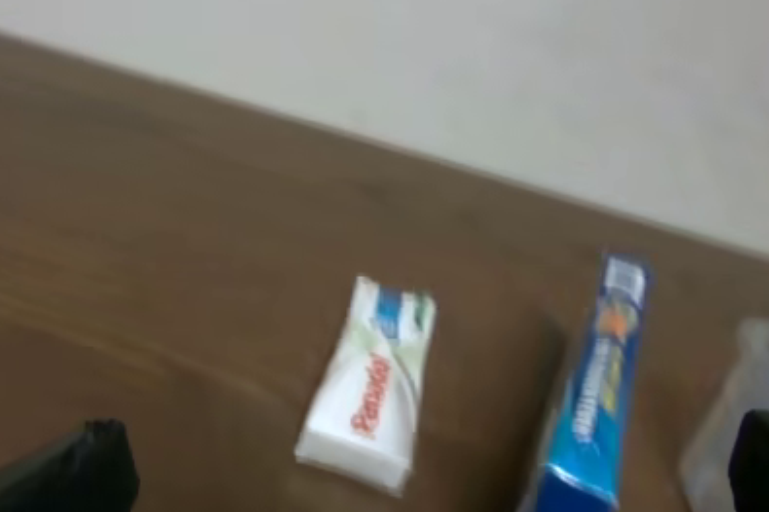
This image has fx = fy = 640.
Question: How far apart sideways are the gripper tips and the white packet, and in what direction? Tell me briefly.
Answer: For the white packet: 2.6 cm to the left.

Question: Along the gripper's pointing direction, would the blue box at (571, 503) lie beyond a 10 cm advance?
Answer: no

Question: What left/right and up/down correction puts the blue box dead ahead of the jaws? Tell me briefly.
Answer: Move 5.0 cm to the right and 9.8 cm down.

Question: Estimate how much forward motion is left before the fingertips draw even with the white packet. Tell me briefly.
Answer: Approx. 14.1 cm.

